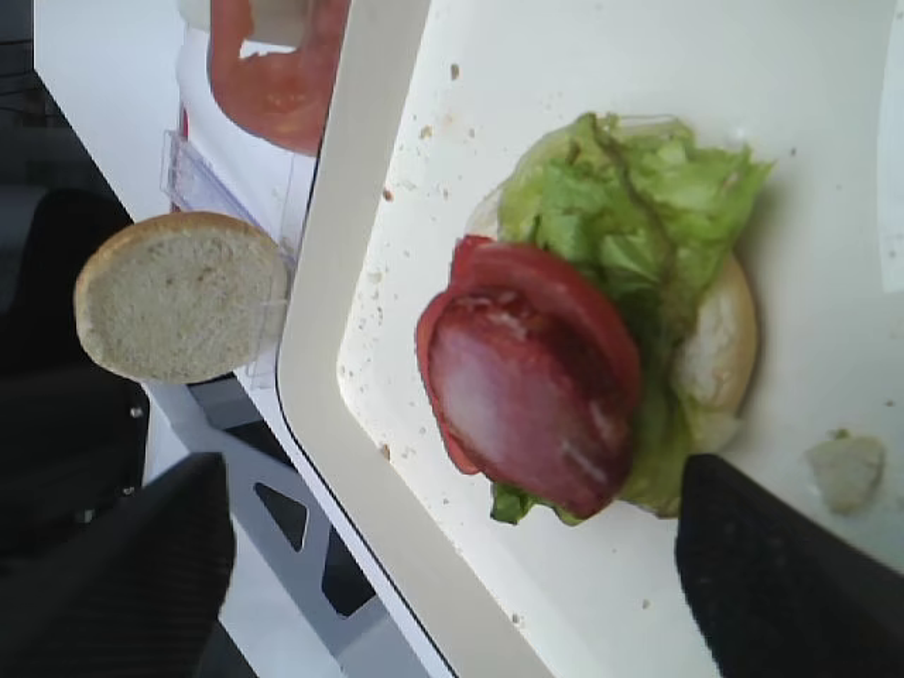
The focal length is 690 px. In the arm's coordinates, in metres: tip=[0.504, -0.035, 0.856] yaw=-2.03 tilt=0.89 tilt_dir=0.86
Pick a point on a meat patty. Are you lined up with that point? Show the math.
Meat patty: at (530, 403)
Where the gripper would land if it went straight down: (557, 470)
Gap right in the picture ≈ -0.006 m
Gap up in the picture ≈ 0.013 m
Picture right, in the arm's axes = (cos(yaw), sin(yaw)) = (cos(-2.03), sin(-2.03)) = (-0.443, -0.896)
Picture up, in the arm's axes = (-sin(yaw), cos(yaw)) = (0.896, -0.443)
Move = gap right × picture right + gap up × picture up = -0.006 × (-0.443, -0.896) + 0.013 × (0.896, -0.443) = (0.014, 0.000) m
Goal = tip + move = (0.504, -0.035) + (0.014, 0.000) = (0.518, -0.035) m
Distance to move = √(0.014² + 0.000²) = 0.014 m
Lined up (within 0.02 m)? 0.014 < 0.02, so yes
